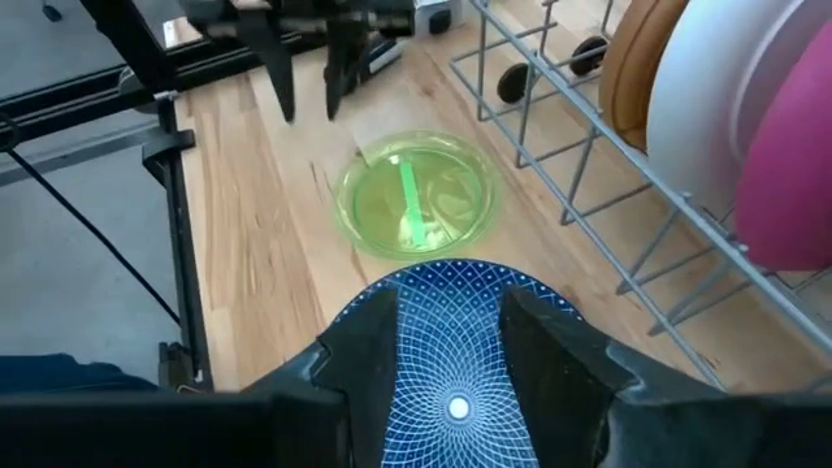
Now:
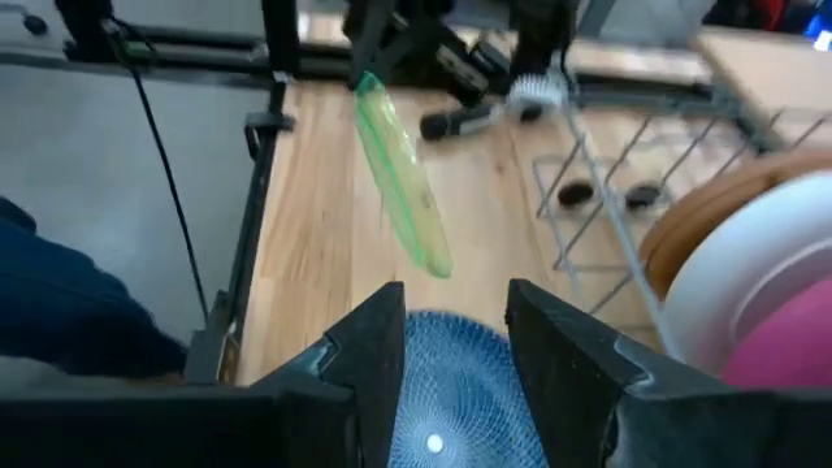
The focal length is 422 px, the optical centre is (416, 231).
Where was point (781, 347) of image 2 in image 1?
[798, 135]
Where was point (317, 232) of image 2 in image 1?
[257, 238]
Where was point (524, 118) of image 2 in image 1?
[435, 29]
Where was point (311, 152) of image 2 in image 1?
[222, 159]
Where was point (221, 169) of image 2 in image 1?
hidden
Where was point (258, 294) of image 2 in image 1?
[214, 328]
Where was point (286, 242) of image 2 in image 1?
[227, 262]
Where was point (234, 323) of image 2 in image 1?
[200, 370]
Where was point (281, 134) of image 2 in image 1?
[184, 153]
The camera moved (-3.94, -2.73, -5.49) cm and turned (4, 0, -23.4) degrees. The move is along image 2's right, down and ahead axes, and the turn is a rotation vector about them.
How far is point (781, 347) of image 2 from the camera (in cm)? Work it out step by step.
Same point in image 1: (798, 135)
Lens distortion: small
Without the rotation = (798, 135) rotated by (-4, 0, 23.4) degrees = (799, 323)
Shift in y = 323 − 347 = -24 px
Pixels from centre = 323 − 231 = 92 px
Depth = (focal length × move down − pixels from centre × move ahead) ÷ shift = (422 × (-2.73) − 92 × (-5.49)) ÷ (-24) = (-1152.06 − (-505.08)) ÷ (-24) = -646.98 ÷ (-24) = 27.0 cm
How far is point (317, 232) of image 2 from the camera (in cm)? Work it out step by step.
Same point in image 1: (257, 238)
Lens distortion: small
Without the rotation = (257, 238) rotated by (-4, 0, 23.4) degrees = (262, 203)
Shift in x = 262 − 317 = -55 px
Pixels from centre = 262 − 416 = -154 px
Depth = (focal length × move right − pixels from centre × move ahead) ÷ shift = (422 × (-3.94) − (-154) × (-5.49)) ÷ (-55) = (-1662.68 − 845.46) ÷ (-55) = -2508.14 ÷ (-55) = 45.6 cm
